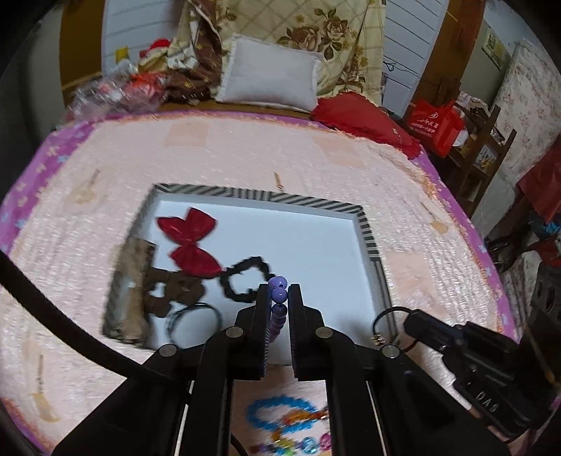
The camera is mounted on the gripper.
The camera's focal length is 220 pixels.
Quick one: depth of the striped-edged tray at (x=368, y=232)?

Around 30.3 centimeters.

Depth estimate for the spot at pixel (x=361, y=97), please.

Around 73.0 centimeters.

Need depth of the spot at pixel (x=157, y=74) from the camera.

Around 57.5 centimeters.

